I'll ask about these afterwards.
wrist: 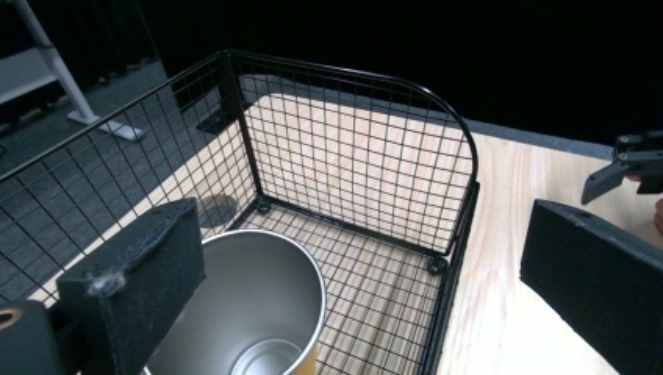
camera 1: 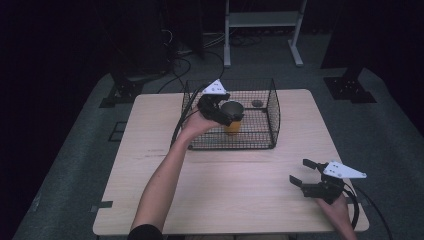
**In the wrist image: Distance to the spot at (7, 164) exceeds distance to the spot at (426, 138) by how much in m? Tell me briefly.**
The spot at (7, 164) is farther by 1.06m.

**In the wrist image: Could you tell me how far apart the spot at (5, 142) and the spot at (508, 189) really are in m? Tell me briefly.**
Around 2.17m.

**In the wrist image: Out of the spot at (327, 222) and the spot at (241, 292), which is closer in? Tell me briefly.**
The spot at (241, 292), by the look of it.

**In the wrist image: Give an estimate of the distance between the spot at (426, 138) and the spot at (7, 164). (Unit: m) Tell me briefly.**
The distance is about 1.90m.

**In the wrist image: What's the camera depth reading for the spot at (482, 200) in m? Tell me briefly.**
I'd say 0.36m.

